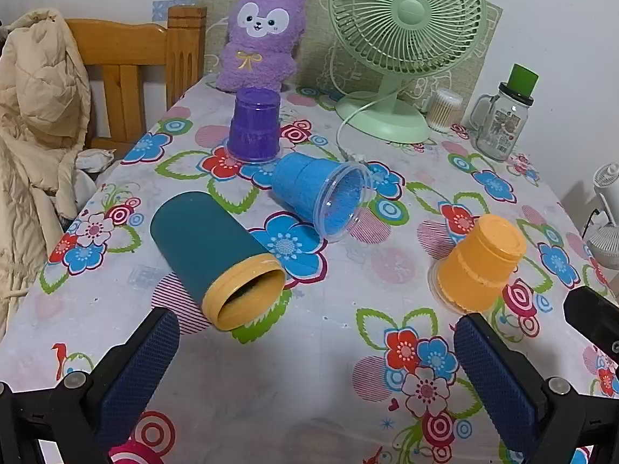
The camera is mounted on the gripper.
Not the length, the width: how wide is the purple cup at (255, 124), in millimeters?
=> 59 mm
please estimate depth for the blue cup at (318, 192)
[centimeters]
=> The depth is 28.8 cm.
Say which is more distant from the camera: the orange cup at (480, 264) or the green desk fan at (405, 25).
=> My answer is the green desk fan.
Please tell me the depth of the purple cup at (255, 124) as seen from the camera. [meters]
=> Looks like 0.365 m.
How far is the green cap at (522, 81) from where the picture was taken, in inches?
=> The depth is 18.6 in.
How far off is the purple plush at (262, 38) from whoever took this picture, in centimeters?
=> The camera is 48.8 cm from the purple plush at (262, 38).
